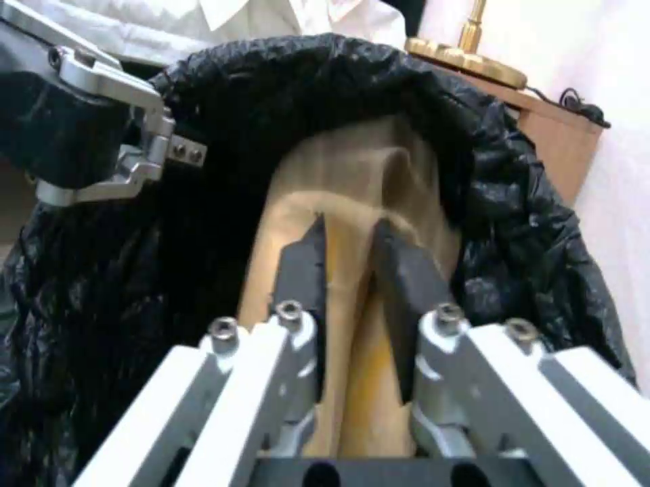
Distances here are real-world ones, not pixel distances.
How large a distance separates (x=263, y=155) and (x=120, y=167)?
0.076m

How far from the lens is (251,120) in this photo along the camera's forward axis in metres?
0.184

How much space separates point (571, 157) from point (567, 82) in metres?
0.184

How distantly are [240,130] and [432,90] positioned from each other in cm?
10.4

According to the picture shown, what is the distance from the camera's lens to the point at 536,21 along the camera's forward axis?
0.719 meters

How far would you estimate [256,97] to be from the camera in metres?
0.179

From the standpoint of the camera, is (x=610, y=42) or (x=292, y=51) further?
(x=610, y=42)

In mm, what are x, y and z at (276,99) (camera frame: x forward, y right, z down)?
(180, -27, -59)

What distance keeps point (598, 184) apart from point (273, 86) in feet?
2.398

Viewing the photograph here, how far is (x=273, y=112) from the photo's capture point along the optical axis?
7.21 inches

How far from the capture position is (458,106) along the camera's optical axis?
156 mm

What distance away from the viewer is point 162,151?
0.507 ft

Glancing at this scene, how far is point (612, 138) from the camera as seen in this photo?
24.55 inches

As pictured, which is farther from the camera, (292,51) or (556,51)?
(556,51)

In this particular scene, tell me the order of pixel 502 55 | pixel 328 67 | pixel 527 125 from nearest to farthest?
1. pixel 328 67
2. pixel 527 125
3. pixel 502 55

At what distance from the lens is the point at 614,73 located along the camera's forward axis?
0.618 metres

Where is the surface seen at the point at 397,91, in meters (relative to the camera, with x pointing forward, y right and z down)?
(0.162, 0.036, -0.056)
